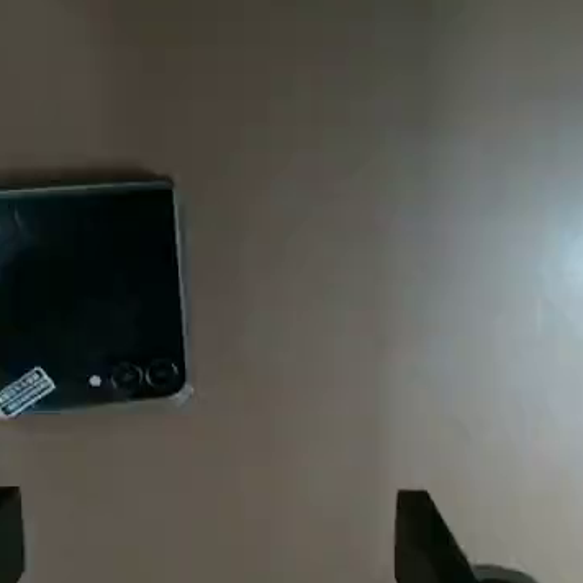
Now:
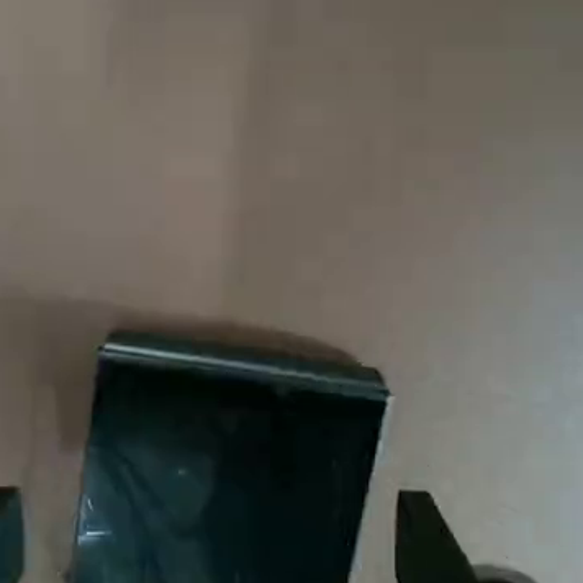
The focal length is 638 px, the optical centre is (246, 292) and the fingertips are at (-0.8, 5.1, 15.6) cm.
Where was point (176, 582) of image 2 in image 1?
[65, 349]
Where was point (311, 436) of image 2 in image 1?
[128, 223]
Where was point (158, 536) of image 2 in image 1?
[44, 318]
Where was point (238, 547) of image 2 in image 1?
[101, 313]
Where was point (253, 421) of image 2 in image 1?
[87, 222]
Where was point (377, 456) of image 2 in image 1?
[177, 231]
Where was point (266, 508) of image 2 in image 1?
[112, 281]
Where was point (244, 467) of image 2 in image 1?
[89, 255]
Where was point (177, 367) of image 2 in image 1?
[29, 196]
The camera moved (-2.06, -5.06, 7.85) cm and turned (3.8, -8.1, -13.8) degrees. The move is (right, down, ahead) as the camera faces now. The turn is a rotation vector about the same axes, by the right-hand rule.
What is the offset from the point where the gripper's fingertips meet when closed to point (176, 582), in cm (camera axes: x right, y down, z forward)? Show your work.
Same point in image 1: (65, 349)
Lens distortion: small
Corrected for the turn = (65, 349) rotated by (-3.8, 8.1, 13.8) degrees = (145, 356)
Disparity in y = 356 - 582 = -226 px
Pixels from centre = 356 - 292 = 64 px
Depth = (focal length * move down - pixels from centre * move ahead) / disparity = (638 * (-5.06) - 64 * 7.85) / (-226) = (-3228.28 - 502.4) / (-226) = -3730.68 / (-226) = 16.5 cm
Right of the camera = (x - centre x) * depth / focal length = (176 - 246) * 16.5 / 638 = -1.8 cm
Down from the camera = (y - centre y) * depth / focal length = (582 - 292) * 16.5 / 638 = 7.5 cm
From the fingertips = (right, down, depth) - fingertips = (-1.8, 7.5, 16.5) - (-0.8, 5.1, 15.6) = (-1.0, 2.4, 0.9) cm
Would closing now pinch that exact spot? no
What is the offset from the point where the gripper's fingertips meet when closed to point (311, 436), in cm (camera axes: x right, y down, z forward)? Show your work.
Same point in image 1: (128, 223)
Lens distortion: small
Corrected for the turn = (128, 223) rotated by (-3.8, 8.1, 13.8) degrees = (233, 251)
Disparity in y = 251 - 436 = -185 px
Pixels from centre = 251 - 292 = -41 px
Depth = (focal length * move down - pixels from centre * move ahead) / disparity = (638 * (-5.06) - (-41) * 7.85) / (-185) = (-3228.28 - (-321.85)) / (-185) = -2906.43 / (-185) = 15.7 cm
Right of the camera = (x - centre x) * depth / focal length = (311 - 246) * 15.7 / 638 = 1.6 cm
Down from the camera = (y - centre y) * depth / focal length = (436 - 292) * 15.7 / 638 = 3.5 cm
From the fingertips = (right, down, depth) - fingertips = (1.6, 3.5, 15.7) - (-0.8, 5.1, 15.6) = (2.4, -1.6, 0.1) cm
Would closing now pinch that exact spot? maybe
